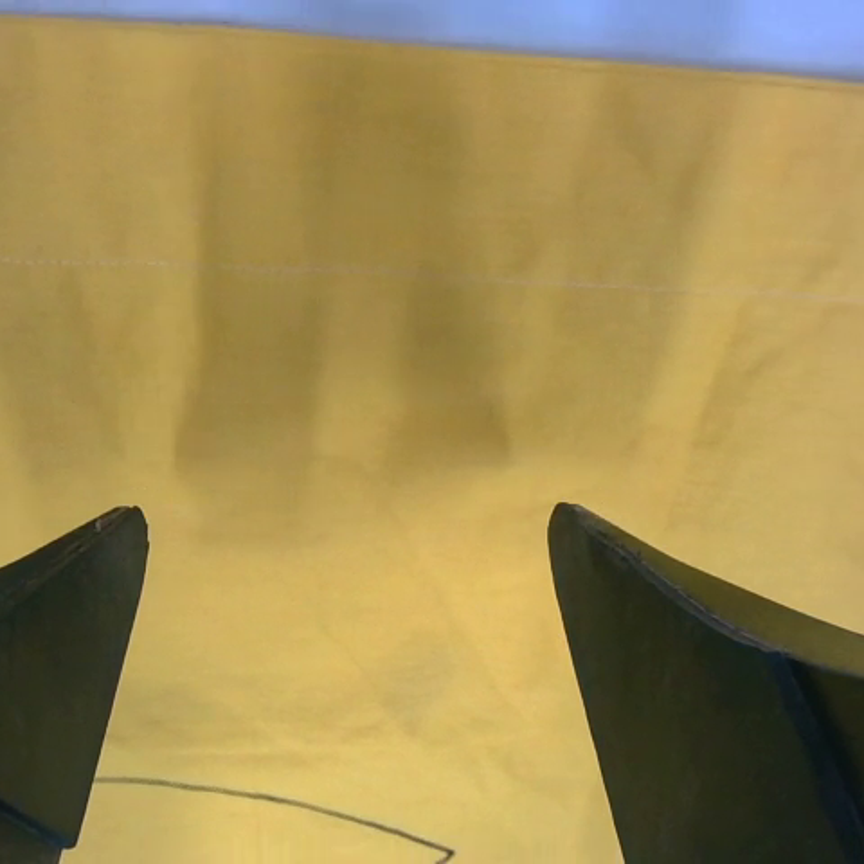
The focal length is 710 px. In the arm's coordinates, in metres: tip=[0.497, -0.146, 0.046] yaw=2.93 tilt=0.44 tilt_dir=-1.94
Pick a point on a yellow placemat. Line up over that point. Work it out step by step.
Yellow placemat: at (337, 305)
Where the gripper would land: (339, 472)
Offset right in the picture ≈ 0.000 m
Offset up in the picture ≈ 0.042 m
Picture right, in the arm's axes = (cos(yaw), sin(yaw)) = (cos(2.93), sin(2.93)) = (-0.978, 0.210)
Picture up, in the arm's axes = (-sin(yaw), cos(yaw)) = (-0.210, -0.978)
Move = offset right · picture right + offset up · picture up = 0.000 · (-0.978, 0.210) + 0.042 · (-0.210, -0.978) = (-0.009, -0.041) m
Target = tip + move = (0.497, -0.146) + (-0.009, -0.041) = (0.488, -0.187) m
Distance to move = √((-0.009)² + (-0.041)²) = 0.042 m
Already lined up (within 0.02 m)? 0.042 ≥ 0.02, so no
